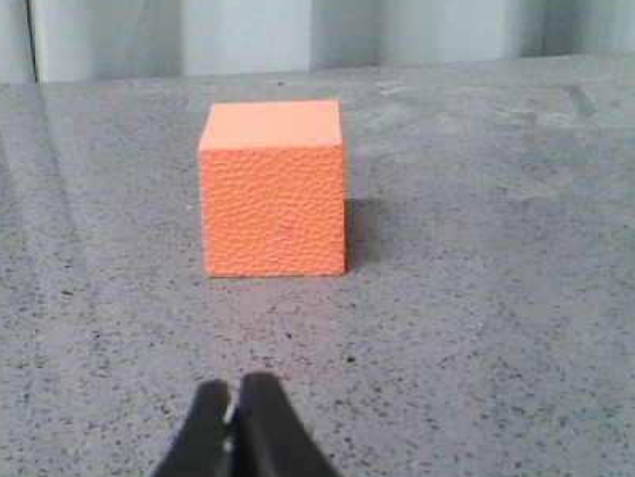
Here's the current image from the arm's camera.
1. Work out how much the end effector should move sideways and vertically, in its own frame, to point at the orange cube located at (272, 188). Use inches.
right by 0.4 / down by 1.2
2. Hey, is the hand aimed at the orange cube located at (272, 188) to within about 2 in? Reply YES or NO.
YES
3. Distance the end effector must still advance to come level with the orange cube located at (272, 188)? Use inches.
8.3
